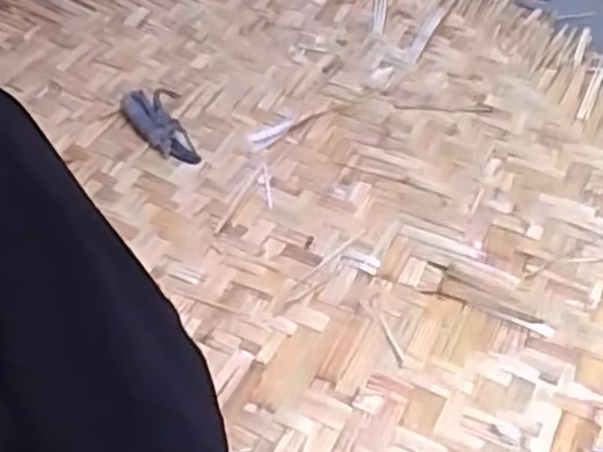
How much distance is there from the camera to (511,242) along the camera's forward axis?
34.59 inches

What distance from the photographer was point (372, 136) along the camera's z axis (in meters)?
1.002

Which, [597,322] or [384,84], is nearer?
[597,322]

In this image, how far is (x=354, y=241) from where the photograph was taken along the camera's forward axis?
2.873ft

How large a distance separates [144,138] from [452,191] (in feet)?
1.324

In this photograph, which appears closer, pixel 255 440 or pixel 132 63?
pixel 255 440

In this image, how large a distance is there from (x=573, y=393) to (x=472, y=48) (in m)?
0.606

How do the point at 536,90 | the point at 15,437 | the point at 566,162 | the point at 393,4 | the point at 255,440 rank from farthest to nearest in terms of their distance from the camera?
the point at 393,4, the point at 536,90, the point at 566,162, the point at 255,440, the point at 15,437

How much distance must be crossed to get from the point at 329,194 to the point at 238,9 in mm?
446

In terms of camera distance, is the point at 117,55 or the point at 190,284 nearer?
the point at 190,284

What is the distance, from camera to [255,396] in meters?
0.729

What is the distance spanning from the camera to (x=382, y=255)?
865mm

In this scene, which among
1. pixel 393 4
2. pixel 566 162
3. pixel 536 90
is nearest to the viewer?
pixel 566 162

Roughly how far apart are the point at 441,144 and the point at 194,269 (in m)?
0.374

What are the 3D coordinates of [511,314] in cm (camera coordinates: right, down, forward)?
(22.1, 9.3, 80.4)

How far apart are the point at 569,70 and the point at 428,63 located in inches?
8.20

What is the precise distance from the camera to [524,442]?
2.289 ft

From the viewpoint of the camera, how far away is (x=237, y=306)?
2.647ft

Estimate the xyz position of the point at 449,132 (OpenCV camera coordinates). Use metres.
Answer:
(0.197, -0.125, 1.020)

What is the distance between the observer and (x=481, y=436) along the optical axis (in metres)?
0.701

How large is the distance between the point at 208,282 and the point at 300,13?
0.546m

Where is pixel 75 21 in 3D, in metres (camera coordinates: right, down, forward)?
(-0.352, -0.320, 1.187)

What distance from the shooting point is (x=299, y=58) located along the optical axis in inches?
44.70
